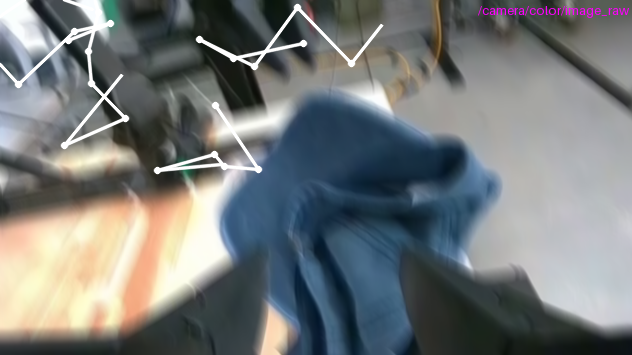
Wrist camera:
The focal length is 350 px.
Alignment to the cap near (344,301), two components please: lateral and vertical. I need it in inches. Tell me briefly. Move 0.7 inches right and 3.8 inches down.
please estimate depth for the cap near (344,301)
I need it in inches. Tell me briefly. Roughly 9.6 inches.
